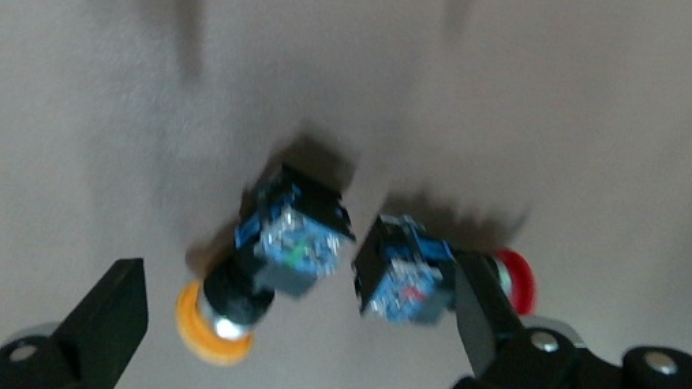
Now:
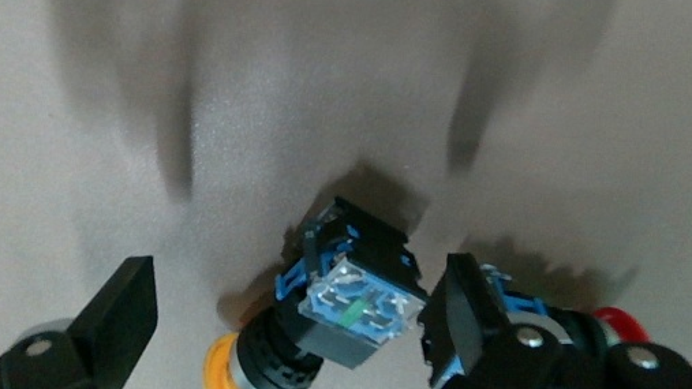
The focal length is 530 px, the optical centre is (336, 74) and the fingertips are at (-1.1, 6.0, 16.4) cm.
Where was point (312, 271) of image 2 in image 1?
[264, 222]
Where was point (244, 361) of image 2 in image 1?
[211, 296]
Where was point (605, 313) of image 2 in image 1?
[501, 254]
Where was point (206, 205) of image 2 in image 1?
[177, 173]
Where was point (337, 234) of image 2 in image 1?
[284, 191]
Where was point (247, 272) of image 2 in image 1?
[211, 228]
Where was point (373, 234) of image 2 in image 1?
[313, 192]
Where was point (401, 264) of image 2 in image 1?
[336, 215]
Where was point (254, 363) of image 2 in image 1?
[219, 297]
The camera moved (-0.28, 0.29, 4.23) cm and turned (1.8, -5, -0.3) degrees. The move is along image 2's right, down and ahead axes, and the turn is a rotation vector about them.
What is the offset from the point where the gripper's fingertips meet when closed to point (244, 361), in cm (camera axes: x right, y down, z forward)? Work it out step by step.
Match in image 1: (211, 296)
Lens distortion: small
Without the rotation = (211, 296) rotated by (-1.8, 5, 0.3) degrees = (256, 311)
Disparity in y = 311 - 361 = -50 px
Pixels from centre = 311 - 74 = 237 px
Depth = (focal length × move down - pixels from centre × move ahead) / disparity = (530 × 0.29 - 237 × 4.23) / (-50) = (153.7 - 1002.51) / (-50) = -848.81 / (-50) = 17.0 cm
Right of the camera = (x - centre x) × depth / focal length = (244 - 336) × 17.0 / 530 = -3.0 cm
Down from the camera = (y - centre y) × depth / focal length = (361 - 74) × 17.0 / 530 = 9.2 cm
Offset = (right, down, depth) - fingertips = (-3.0, 9.2, 17.0) - (-1.1, 6.0, 16.4) = (-1.9, 3.2, 0.6) cm
If I closed now, would that point be between the fingertips? no
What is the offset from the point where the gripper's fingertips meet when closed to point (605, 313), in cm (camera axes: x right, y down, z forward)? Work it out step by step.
Match in image 1: (501, 254)
Lens distortion: small
Without the rotation = (501, 254) rotated by (-1.8, 5, 0.3) degrees = (555, 280)
Disparity in x = 555 - 605 = -50 px
Pixels from centre = 555 - 336 = 219 px
Depth = (focal length × move right - pixels from centre × move ahead) / disparity = (530 × (-0.28) - 219 × 4.23) / (-50) = (-148.4 - 926.37) / (-50) = -1074.77 / (-50) = 21.5 cm
Right of the camera ≈ 11.1 cm
Down from the camera ≈ 9.8 cm
Offset = (right, down, depth) - fingertips = (11.1, 9.8, 21.5) - (-1.1, 6.0, 16.4) = (12.2, 3.8, 5.1) cm
If I closed now, would that point be between the fingertips? no
